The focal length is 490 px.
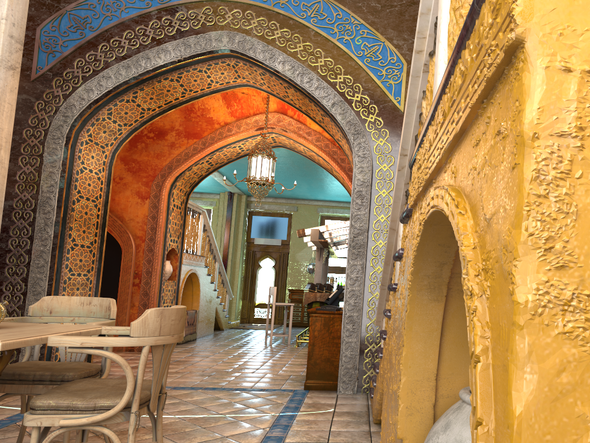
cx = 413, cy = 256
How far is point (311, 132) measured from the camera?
969 cm

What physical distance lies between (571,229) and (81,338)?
2774 millimetres

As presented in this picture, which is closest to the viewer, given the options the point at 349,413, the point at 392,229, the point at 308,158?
the point at 392,229

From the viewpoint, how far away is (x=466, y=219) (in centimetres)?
109

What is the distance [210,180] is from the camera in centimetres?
1490

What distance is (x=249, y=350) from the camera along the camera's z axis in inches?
397

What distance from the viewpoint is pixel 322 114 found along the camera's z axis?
6.90 meters

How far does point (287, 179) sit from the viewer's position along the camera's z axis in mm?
14260

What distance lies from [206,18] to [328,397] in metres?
5.21

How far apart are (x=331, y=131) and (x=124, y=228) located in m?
4.75

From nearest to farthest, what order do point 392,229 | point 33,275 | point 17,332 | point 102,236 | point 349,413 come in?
point 17,332 → point 392,229 → point 349,413 → point 33,275 → point 102,236

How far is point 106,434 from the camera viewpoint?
2.68 meters

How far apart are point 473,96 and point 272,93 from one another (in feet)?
23.6

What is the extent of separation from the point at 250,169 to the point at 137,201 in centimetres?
256

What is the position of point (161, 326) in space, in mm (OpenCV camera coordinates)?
(-1459, 407, 2852)

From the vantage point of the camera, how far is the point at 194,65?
6587mm

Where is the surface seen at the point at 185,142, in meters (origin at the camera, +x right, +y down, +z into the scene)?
(-4.44, -2.20, 9.47)

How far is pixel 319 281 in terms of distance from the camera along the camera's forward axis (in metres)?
12.0

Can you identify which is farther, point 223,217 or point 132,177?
point 223,217

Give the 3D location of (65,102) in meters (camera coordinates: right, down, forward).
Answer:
(-4.38, -1.93, 6.15)

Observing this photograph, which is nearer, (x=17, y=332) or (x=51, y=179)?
(x=17, y=332)

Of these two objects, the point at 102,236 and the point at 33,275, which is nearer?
the point at 33,275

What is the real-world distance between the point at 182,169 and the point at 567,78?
9915 mm
